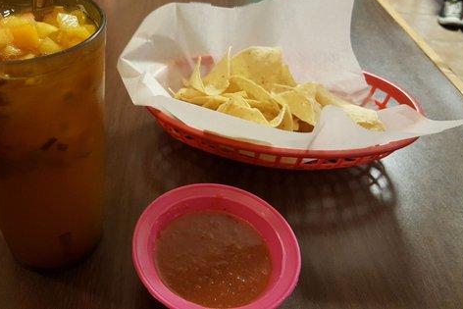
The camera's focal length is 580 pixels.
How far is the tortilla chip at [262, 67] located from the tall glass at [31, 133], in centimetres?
26.9 centimetres.
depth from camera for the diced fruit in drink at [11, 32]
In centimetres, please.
31.4 centimetres.
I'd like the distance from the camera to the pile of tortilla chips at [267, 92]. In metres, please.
0.506 metres.
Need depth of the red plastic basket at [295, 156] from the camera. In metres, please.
0.432 metres.
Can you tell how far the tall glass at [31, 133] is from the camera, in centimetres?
31.9 centimetres.
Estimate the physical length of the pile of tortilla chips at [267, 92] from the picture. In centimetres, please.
17.4 centimetres.
